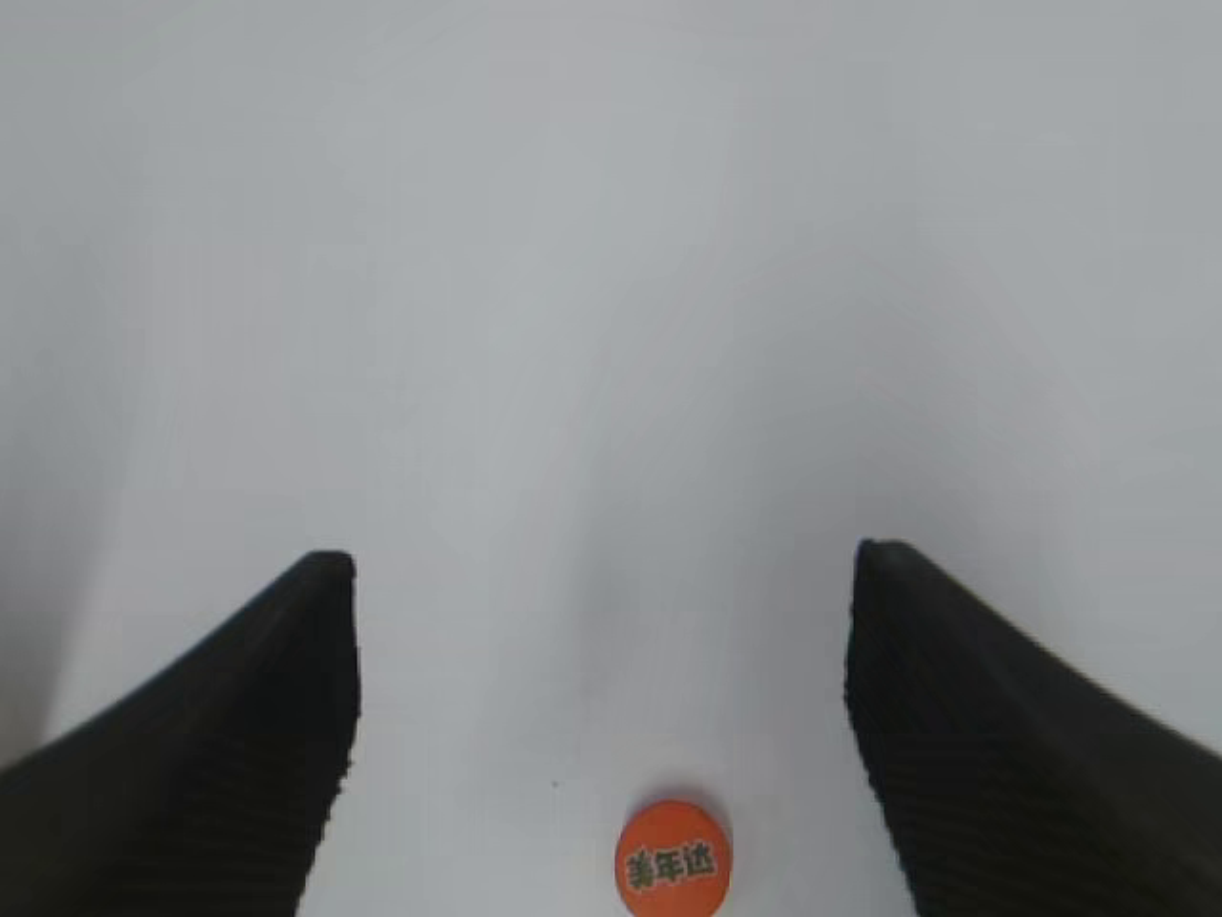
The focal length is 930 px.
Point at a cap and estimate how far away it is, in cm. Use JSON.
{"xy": [673, 864], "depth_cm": 22.6}
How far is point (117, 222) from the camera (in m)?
0.322
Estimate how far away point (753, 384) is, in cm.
27.7
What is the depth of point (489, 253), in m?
0.302
